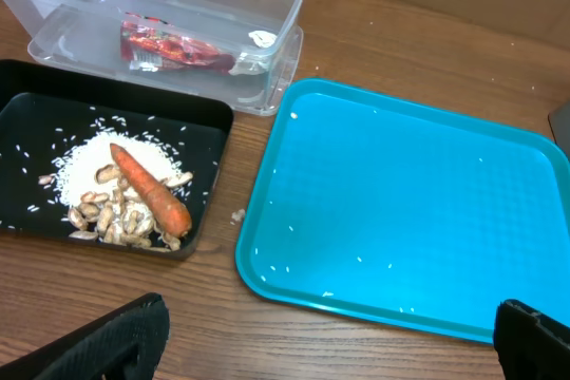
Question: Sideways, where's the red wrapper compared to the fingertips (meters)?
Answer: Left by 0.218 m.

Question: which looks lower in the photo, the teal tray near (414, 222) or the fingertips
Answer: The fingertips.

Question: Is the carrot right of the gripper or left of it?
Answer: Left.

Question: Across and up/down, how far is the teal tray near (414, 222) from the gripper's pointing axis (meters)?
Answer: Right by 0.096 m / down by 0.138 m.

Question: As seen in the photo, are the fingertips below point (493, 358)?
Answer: No.

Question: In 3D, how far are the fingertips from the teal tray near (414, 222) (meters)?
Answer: 0.324 m.

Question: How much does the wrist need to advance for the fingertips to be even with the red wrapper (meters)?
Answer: 0.383 m.

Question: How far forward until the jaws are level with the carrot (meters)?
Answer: 0.214 m.

